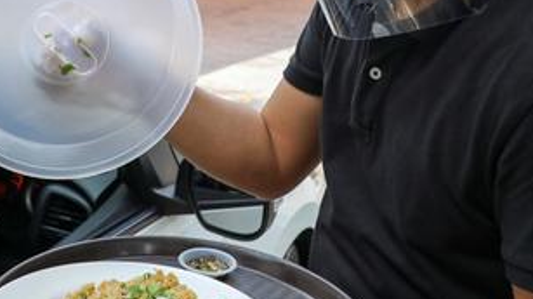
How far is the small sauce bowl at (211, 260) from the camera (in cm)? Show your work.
Endpoints: (179, 254), (236, 268)
True size ≈ 10.6 cm
Apparent size = √((236 − 179)² + (268 − 254)²) = 59 px
Focal length ≈ 790 px
Depth = focal length × true size ÷ apparent size = 790 × 10.6 ÷ 59 = 141.9 cm
